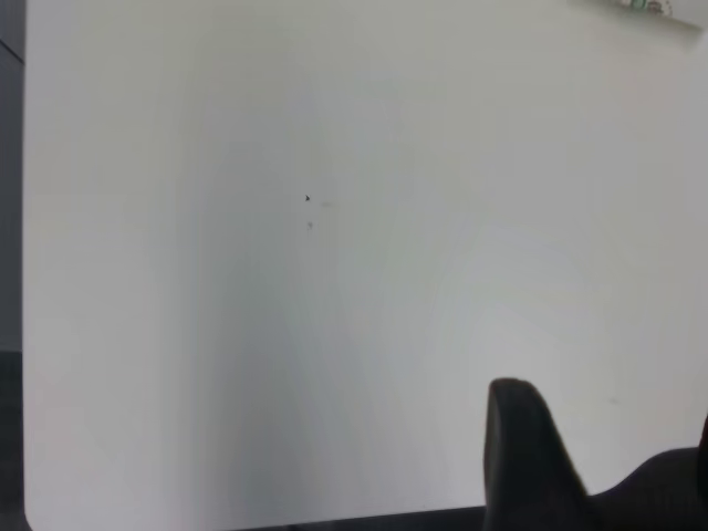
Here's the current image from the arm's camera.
(1) Of pixel (104, 467) and pixel (548, 497), which is a longer way from the camera?
Solution: pixel (104, 467)
(2) Quick check: how far is pixel (104, 467) from pixel (74, 185)? A rough figure will do.
Solution: around 214 mm
(3) Distance between pixel (321, 510) and pixel (548, 497) please
A rough figure will do.
Solution: around 420 mm
(4) As seen in the photo, which lies farther from the camera: pixel (2, 143) or pixel (228, 292)?
Solution: pixel (2, 143)
(5) How long would a straight line from pixel (263, 282) to pixel (228, 292) be? A rough figure will do.
Solution: around 27 mm
(6) What's the distance to pixel (74, 185) from the camera position? A rough figure will do.
Solution: around 527 mm
(7) From the camera, how far is pixel (321, 510)? A rough figure will do.
Solution: around 479 mm
